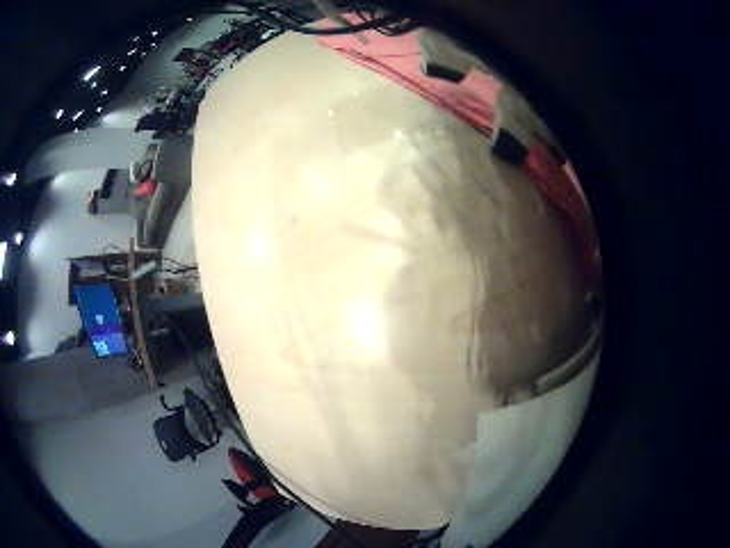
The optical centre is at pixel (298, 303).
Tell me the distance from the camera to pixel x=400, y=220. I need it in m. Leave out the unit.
0.061
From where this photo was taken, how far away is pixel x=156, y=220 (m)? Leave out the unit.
2.366
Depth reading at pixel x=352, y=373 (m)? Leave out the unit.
0.084
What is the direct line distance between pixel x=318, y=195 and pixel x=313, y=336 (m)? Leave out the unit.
0.078
